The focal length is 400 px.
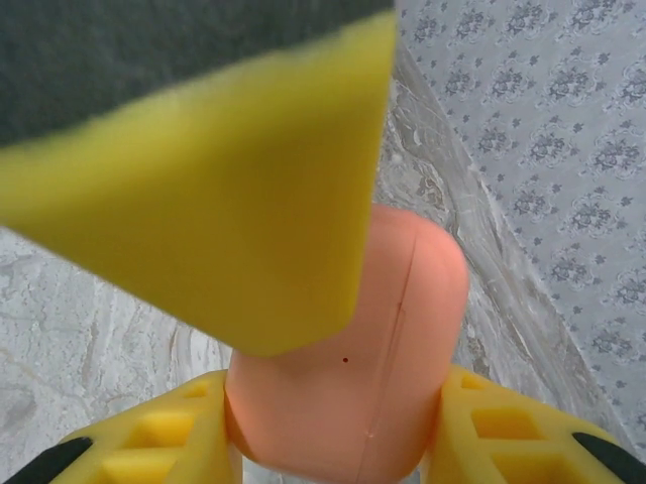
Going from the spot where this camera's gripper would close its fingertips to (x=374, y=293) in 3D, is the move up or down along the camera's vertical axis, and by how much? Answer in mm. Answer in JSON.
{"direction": "up", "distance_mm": 26}

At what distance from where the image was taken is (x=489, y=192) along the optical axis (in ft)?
2.073

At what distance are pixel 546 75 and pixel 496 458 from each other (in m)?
0.633

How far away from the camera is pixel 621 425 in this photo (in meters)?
0.555

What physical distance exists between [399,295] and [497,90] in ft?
2.116

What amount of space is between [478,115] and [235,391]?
2.197 ft

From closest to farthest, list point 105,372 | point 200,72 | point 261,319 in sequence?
1. point 200,72
2. point 261,319
3. point 105,372

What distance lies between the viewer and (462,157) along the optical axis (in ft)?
2.080

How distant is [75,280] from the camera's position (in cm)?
30.0

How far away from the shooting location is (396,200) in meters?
0.515

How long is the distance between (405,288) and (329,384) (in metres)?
0.022

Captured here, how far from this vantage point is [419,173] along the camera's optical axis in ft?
1.840

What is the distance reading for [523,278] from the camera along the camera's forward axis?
0.580m

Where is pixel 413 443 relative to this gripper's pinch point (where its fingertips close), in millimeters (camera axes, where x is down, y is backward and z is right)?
(0, 24, 15)

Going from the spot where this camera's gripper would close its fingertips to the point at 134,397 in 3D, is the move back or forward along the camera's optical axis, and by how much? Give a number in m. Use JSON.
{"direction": "forward", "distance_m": 0.194}

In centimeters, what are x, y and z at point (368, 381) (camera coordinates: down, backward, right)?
(2.5, -7.2, 0.8)

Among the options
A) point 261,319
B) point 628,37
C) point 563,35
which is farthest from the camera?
point 563,35

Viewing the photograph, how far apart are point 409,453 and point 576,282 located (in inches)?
24.38

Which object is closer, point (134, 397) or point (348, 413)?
point (348, 413)

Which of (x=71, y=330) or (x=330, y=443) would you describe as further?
(x=71, y=330)

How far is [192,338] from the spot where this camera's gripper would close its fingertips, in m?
0.259

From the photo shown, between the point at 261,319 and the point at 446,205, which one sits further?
the point at 446,205

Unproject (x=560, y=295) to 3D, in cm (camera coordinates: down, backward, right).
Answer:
(8.2, -60.1, 36.3)

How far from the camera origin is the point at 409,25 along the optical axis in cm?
70.4

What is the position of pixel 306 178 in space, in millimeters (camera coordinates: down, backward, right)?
(-7, -46, -2)

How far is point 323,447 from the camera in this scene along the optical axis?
72 millimetres
